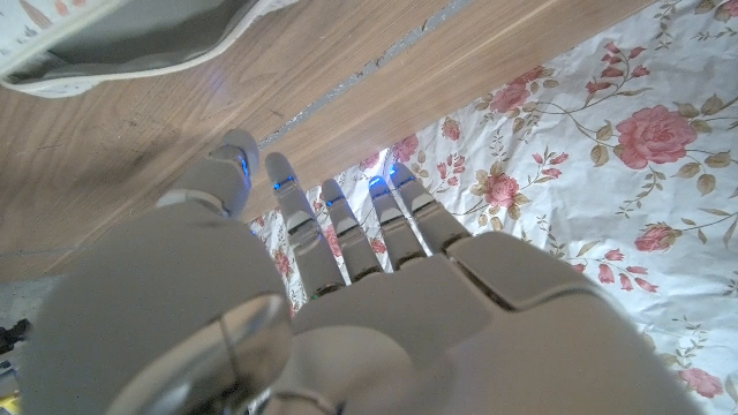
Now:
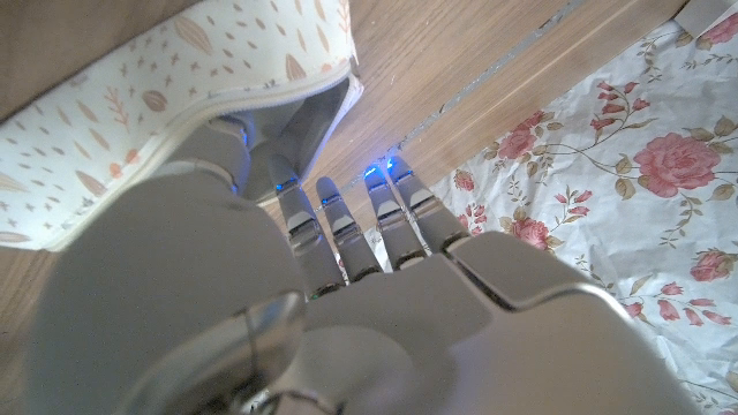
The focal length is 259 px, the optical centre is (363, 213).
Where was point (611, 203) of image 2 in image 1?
[583, 168]
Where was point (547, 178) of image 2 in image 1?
[529, 136]
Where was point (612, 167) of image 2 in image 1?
[594, 133]
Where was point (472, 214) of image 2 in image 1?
[452, 164]
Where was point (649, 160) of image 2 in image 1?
[630, 130]
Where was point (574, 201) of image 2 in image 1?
[550, 162]
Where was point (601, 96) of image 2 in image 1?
[605, 58]
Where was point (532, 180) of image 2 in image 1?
[515, 136]
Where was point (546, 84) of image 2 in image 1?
[546, 30]
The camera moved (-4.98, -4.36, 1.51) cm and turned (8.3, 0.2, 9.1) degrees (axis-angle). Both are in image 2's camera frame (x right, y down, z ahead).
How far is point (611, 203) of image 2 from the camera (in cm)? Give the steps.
Same point in image 1: (583, 168)
Lens distortion: small
Corrected for the turn = (583, 168) rotated by (-8.3, -0.2, -9.1) degrees = (570, 173)
Disparity in x = 570 − 611 = -41 px
Pixels from centre = 570 − 363 = 207 px
Depth = (focal length × move right − pixels from centre × move ahead) / disparity = (259 × (-4.98) − 207 × 1.51) / (-41) = (-1289.82 − 312.57) / (-41) = -1602.39 / (-41) = 39.1 cm
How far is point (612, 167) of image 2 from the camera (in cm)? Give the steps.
Same point in image 1: (594, 133)
Lens distortion: small
Corrected for the turn = (594, 133) rotated by (-8.3, -0.2, -9.1) degrees = (571, 139)
Disparity in x = 571 − 612 = -41 px
Pixels from centre = 571 − 363 = 208 px
Depth = (focal length × move right − pixels from centre × move ahead) / disparity = (259 × (-4.98) − 208 × 1.51) / (-41) = (-1289.82 − 314.08) / (-41) = -1603.9 / (-41) = 39.1 cm
